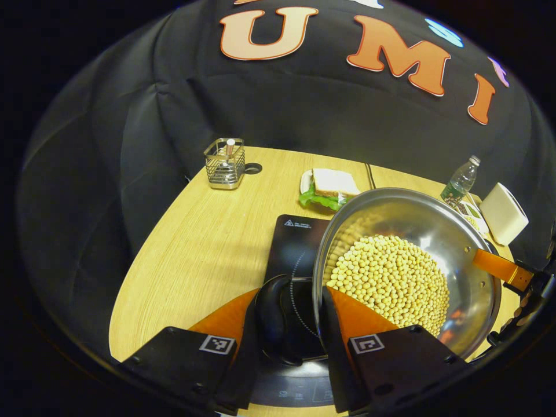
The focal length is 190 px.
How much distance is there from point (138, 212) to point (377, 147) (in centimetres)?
86.6

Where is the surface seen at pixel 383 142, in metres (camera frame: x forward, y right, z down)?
(0.500, 0.339, -0.250)

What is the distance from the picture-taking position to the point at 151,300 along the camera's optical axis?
0.196 m

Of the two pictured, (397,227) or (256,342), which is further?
(397,227)

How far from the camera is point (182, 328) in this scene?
17.5 centimetres

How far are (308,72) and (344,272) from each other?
0.554 m

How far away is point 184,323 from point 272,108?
2.047 feet

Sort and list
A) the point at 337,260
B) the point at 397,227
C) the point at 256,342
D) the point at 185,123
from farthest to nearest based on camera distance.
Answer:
the point at 185,123
the point at 397,227
the point at 337,260
the point at 256,342

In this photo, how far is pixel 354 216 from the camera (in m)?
0.178

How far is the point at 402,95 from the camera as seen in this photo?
0.358m

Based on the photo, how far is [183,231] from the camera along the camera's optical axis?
0.304 meters

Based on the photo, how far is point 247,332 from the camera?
74mm

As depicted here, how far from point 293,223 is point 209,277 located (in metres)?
0.159

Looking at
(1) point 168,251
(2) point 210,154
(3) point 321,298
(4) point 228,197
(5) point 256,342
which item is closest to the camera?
(5) point 256,342

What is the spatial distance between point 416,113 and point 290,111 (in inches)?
16.13

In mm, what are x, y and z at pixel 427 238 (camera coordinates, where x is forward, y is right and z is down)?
(190, 204, 47)

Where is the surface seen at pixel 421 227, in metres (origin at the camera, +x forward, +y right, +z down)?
(0.192, 0.190, 0.028)

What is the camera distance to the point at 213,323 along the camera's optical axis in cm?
8.0

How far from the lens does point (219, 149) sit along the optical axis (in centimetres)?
38.2

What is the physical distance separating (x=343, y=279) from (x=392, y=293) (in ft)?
0.202

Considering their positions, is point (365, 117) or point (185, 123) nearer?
point (365, 117)

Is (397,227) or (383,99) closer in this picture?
(397,227)

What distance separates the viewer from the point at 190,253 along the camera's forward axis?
0.891 feet
